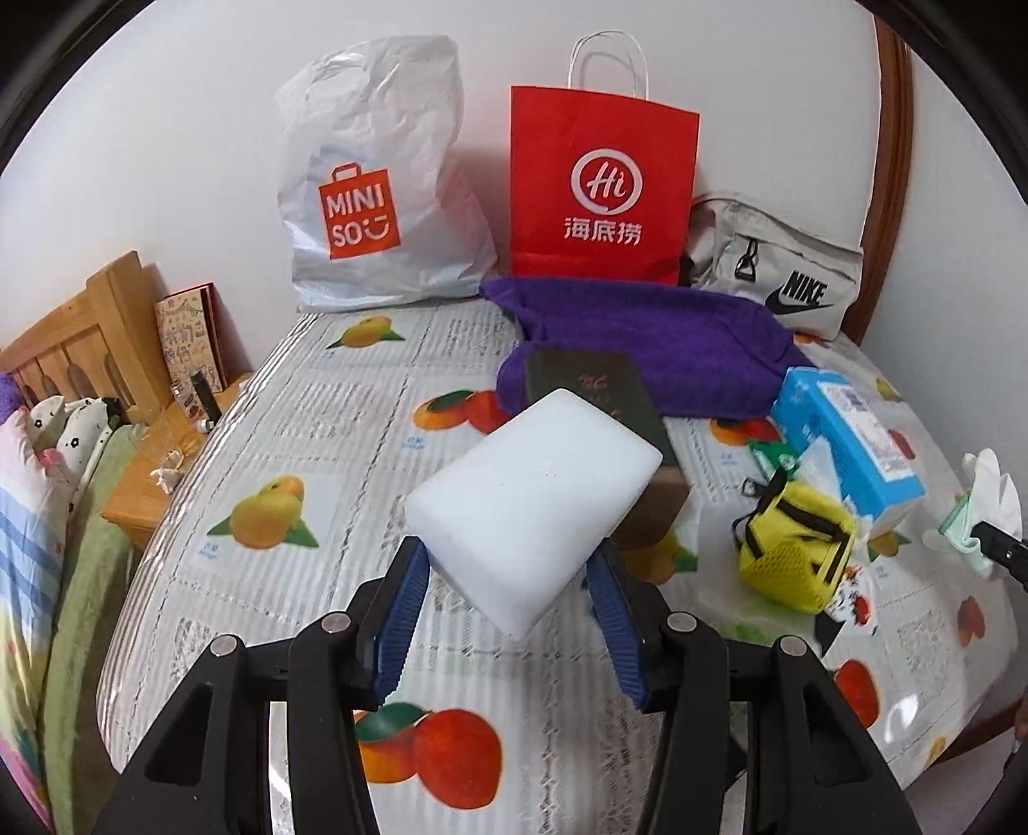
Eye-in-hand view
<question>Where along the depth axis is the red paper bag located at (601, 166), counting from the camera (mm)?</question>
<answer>368</answer>
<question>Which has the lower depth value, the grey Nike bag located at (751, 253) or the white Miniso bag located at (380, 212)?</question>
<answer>white Miniso bag</answer>
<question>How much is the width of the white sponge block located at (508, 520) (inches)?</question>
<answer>1.9</answer>
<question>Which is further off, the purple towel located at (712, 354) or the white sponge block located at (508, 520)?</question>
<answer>purple towel</answer>
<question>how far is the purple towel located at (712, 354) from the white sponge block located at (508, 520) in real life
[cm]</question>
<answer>38.2</answer>
